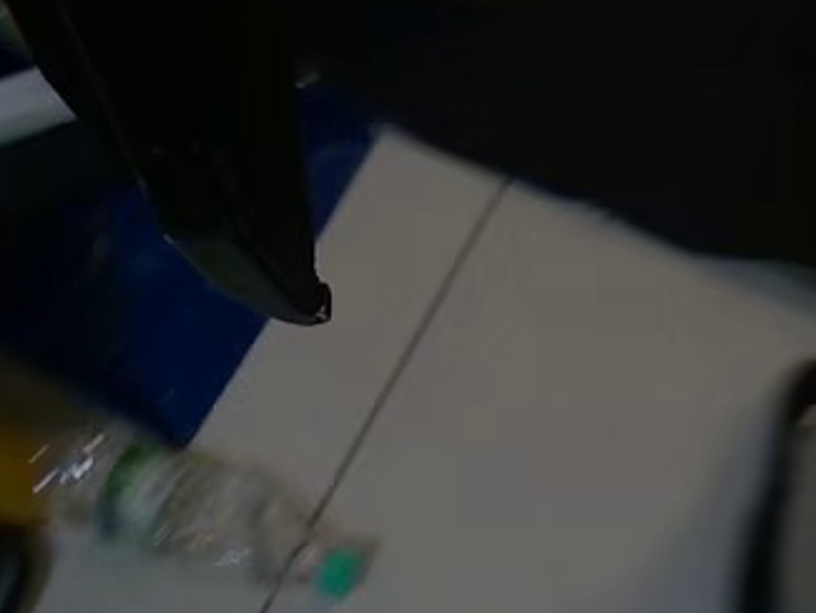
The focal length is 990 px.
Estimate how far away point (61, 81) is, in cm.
7.4
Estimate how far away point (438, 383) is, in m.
0.649
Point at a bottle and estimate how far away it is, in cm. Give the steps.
Position in the image: (197, 506)
Edge pixels: (37, 464), (369, 554)
Apparent span = sqrt((369 - 37)^2 + (554 - 464)^2) = 344 px
Real span ≈ 22.1 cm
Depth = focal length * real span / apparent span = 990 * 22.1 / 344 = 63.6 cm
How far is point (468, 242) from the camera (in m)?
0.678
